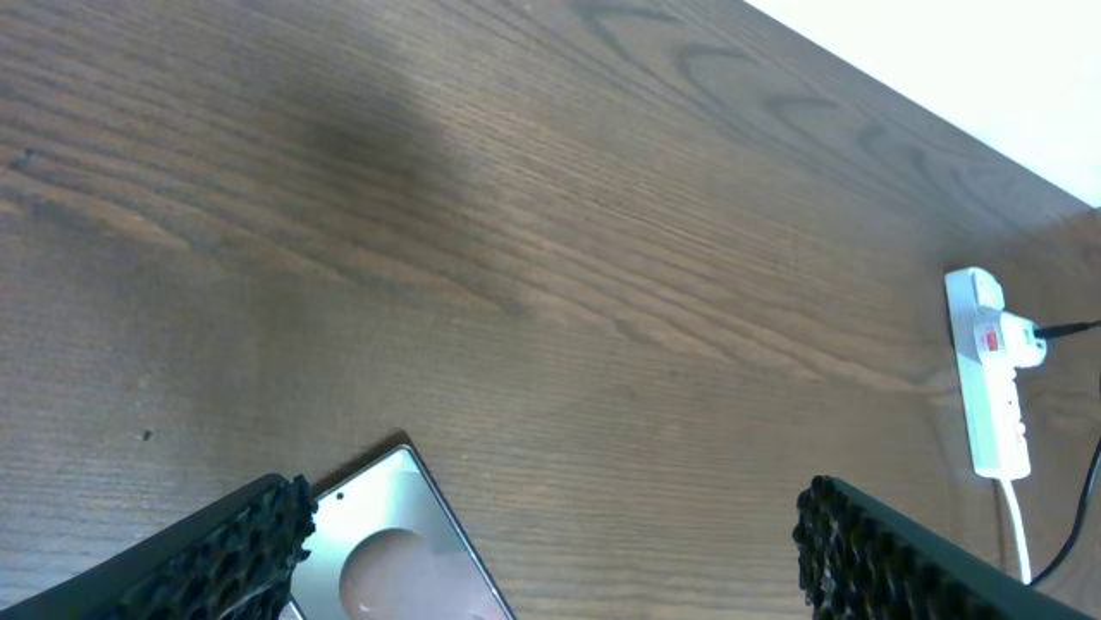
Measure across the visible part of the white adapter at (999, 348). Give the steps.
Physical span ~ 19.9 cm
Endpoints: (988, 273), (1020, 477)
Apparent span = sqrt((1020 - 988)**2 + (477 - 273)**2) = 206 px
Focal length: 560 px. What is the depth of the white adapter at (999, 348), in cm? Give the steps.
Depth = focal length * physical span / apparent span = 560 * 19.9 / 206 = 54.1 cm
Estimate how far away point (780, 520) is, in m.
0.397
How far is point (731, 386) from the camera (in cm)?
40.4
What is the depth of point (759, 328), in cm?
43.1
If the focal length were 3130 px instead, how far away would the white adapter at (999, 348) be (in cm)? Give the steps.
Depth = focal length * physical span / apparent span = 3130 * 19.9 / 206 = 302.4 cm
